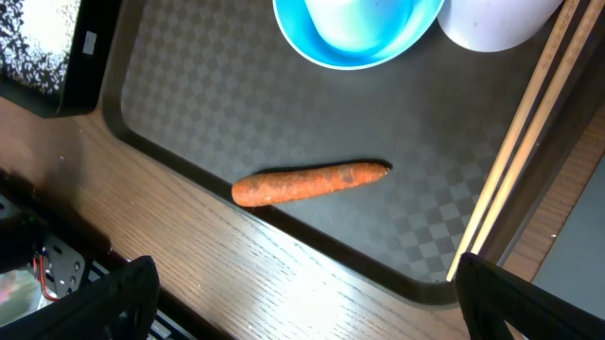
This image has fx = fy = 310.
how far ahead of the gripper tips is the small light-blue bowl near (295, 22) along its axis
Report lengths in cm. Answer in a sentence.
For the fingertips to be even with the small light-blue bowl near (295, 22), the arm must advance 18.1 centimeters.

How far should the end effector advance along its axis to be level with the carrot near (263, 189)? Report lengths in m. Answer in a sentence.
The fingertips would draw even with the carrot near (263, 189) after a forward move of 0.156 meters.

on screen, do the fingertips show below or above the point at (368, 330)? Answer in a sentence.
In the image, the fingertips are above the point at (368, 330).

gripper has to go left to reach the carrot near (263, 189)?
yes

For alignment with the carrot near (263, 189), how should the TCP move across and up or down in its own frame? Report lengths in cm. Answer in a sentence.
The sideways and vertical offset from the gripper's axis to the carrot near (263, 189) is 3.2 centimeters to the left and 5.2 centimeters down.

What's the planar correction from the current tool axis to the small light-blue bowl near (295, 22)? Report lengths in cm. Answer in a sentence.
The sideways and vertical offset from the gripper's axis to the small light-blue bowl near (295, 22) is 0.4 centimeters to the left and 7.6 centimeters up.

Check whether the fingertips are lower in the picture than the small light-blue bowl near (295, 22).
Yes.

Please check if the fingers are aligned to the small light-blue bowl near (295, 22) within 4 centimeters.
no

